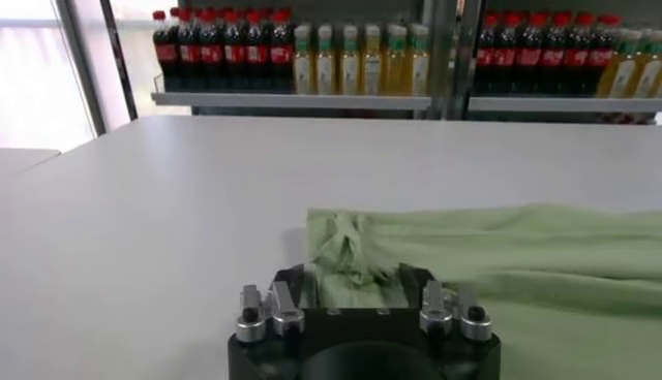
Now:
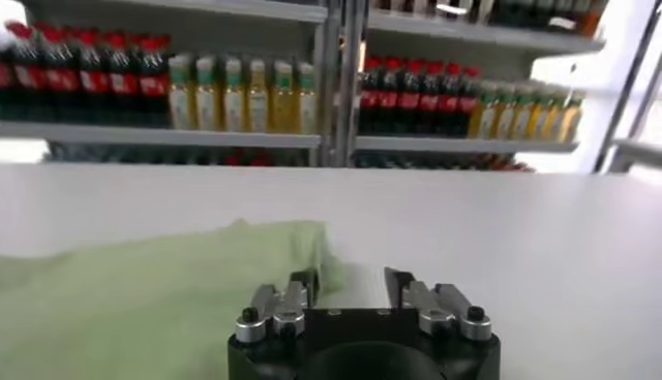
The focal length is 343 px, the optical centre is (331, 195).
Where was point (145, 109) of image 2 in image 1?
[273, 77]
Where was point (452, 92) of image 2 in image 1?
[582, 45]
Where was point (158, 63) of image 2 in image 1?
[285, 33]
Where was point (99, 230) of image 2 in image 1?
[290, 160]
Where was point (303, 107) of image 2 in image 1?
[415, 69]
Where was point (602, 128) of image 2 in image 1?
out of view
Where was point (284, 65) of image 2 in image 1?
[399, 28]
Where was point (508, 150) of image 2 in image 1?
[647, 109]
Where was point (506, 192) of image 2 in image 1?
[652, 143]
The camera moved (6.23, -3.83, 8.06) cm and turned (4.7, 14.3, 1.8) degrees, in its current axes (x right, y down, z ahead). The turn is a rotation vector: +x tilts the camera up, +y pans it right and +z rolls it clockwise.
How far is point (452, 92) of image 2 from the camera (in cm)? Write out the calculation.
Same point in image 1: (582, 45)
Lens distortion: small
Corrected for the turn = (582, 45) rotated by (-4.7, -14.3, -1.8) degrees = (460, 89)
Parallax in x = 460 - 452 = 8 px, too small to triangulate
Depth by eye ~ 112.2 cm
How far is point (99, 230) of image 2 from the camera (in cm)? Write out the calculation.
Same point in image 1: (290, 160)
Lens distortion: small
Corrected for the turn = (290, 160) rotated by (-4.7, -14.3, -1.8) degrees = (198, 190)
Parallax in x = 198 - 99 = 99 px
Pixels from centre = 198 - 331 = -133 px
Depth = (focal length * move right - pixels from centre * move ahead) / parallax = (343 * 6.23 - (-133) * 8.06) / 99 = (2136.89 - (-1071.98)) / 99 = 3208.87 / 99 = 32.4 cm
